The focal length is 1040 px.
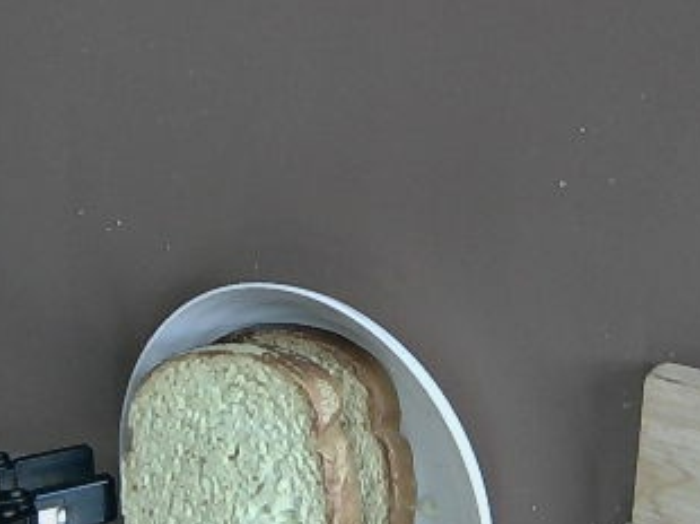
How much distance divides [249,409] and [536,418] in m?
0.12

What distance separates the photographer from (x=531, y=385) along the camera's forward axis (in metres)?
0.42

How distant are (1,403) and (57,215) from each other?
12.8 cm

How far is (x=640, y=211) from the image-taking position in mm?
380

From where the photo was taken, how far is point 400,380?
445 mm

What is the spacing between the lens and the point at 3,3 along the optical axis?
1.826 ft

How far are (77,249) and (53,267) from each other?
2.4cm

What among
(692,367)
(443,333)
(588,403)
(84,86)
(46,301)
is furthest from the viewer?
(46,301)

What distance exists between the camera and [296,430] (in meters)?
0.43

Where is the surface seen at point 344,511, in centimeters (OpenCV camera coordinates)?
(-0.2, 9.9, 42.7)

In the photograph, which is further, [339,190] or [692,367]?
[339,190]

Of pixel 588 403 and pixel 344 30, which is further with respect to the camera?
pixel 344 30

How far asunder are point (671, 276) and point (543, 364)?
0.207 ft

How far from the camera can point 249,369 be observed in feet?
1.45

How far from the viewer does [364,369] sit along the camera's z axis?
44.2 centimetres

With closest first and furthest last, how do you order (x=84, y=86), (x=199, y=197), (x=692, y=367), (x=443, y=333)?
(x=692, y=367) < (x=443, y=333) < (x=199, y=197) < (x=84, y=86)

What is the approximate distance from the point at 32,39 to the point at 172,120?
108 mm

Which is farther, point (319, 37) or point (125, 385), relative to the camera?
point (125, 385)

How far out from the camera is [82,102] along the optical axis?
1.756 feet

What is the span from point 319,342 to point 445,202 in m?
0.08

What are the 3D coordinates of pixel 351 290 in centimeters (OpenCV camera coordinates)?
(0.0, 1.2, 45.9)

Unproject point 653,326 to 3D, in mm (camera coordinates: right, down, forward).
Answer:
(111, 23, 385)

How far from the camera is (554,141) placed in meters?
0.39
